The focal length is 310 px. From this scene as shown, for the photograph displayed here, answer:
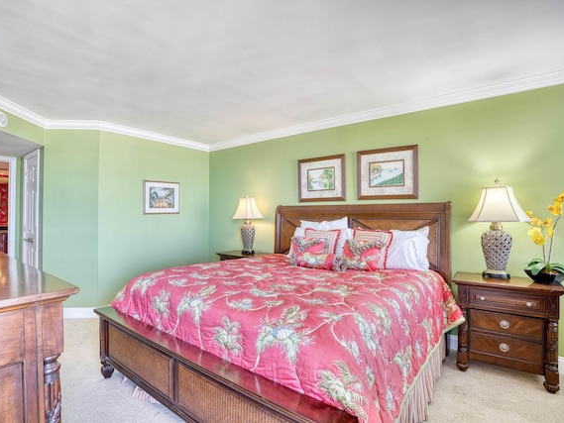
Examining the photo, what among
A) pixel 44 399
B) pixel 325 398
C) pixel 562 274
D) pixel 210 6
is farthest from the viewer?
pixel 562 274

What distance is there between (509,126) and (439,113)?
0.63 meters

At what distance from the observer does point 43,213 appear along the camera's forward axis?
3.99 metres

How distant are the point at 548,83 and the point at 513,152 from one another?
62cm

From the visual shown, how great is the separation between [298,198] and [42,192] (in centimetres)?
344

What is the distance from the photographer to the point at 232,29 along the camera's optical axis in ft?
6.82

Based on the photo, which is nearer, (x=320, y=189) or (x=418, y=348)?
(x=418, y=348)

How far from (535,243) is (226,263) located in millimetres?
2821

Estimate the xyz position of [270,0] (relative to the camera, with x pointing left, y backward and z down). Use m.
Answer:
(0.07, -1.81, -1.22)

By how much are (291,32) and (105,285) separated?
153 inches

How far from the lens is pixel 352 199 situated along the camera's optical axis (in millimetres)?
3922

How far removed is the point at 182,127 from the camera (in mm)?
4356

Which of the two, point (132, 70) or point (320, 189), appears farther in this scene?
point (320, 189)

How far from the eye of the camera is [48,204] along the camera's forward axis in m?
4.00

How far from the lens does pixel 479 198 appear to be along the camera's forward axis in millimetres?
3136

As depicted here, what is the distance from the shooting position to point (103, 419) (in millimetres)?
2033

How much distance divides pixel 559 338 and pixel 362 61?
2.91 m

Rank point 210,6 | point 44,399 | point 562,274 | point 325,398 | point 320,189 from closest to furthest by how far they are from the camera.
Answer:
point 44,399, point 325,398, point 210,6, point 562,274, point 320,189

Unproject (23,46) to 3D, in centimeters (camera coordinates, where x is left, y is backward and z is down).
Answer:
(189, -222, -121)

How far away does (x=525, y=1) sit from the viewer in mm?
1859

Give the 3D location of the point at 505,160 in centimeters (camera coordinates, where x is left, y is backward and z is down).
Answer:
(-210, -302, -48)

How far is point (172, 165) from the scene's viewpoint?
4.95 m

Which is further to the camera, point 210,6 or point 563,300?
point 563,300
